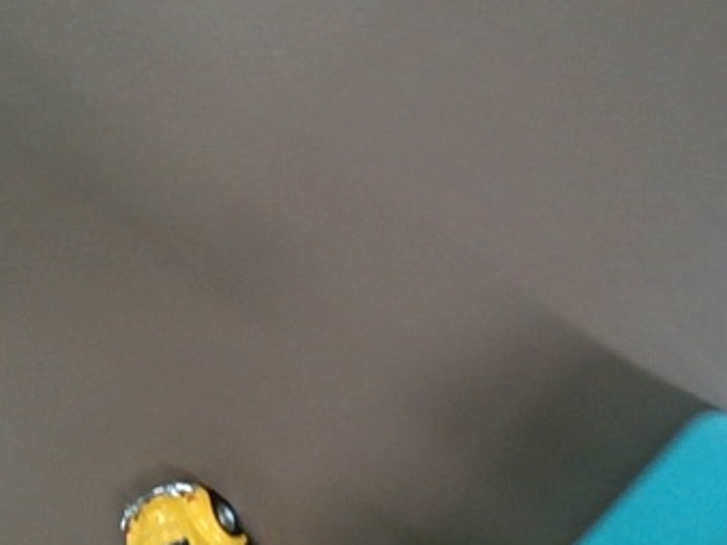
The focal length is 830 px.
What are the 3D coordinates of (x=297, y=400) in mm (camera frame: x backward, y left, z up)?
(-334, 27, -52)

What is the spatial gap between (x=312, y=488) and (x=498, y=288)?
0.113 m

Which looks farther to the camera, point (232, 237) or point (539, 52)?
point (232, 237)

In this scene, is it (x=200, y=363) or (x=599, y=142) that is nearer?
(x=599, y=142)

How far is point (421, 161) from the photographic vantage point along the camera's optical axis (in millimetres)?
313

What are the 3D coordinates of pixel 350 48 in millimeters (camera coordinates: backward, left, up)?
(-310, 5, 82)

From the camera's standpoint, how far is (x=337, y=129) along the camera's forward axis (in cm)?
31.5

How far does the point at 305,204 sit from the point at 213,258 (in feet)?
0.141

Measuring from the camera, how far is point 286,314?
0.329 meters

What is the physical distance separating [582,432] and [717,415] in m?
0.051

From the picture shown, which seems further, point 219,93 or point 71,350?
point 71,350

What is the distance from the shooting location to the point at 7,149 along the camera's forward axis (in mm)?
331

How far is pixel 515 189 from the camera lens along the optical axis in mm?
311

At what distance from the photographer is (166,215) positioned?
0.328 meters

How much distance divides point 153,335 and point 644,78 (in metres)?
0.212

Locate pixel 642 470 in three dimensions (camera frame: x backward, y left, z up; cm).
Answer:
(-32.1, -10.9, -7.8)

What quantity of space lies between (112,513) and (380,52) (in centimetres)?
22.2

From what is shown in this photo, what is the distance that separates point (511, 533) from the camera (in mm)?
333

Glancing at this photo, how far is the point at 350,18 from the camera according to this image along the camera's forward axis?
308 millimetres

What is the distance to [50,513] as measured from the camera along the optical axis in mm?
355

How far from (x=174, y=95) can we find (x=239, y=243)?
61 millimetres
